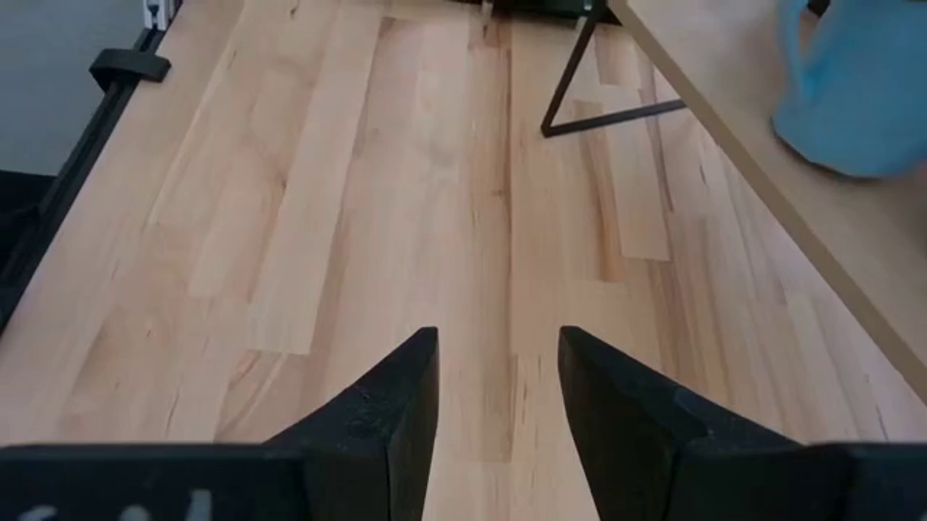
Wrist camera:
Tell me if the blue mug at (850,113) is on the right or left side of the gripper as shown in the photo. right
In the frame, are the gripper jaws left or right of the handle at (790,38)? left
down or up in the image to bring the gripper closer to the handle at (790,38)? up
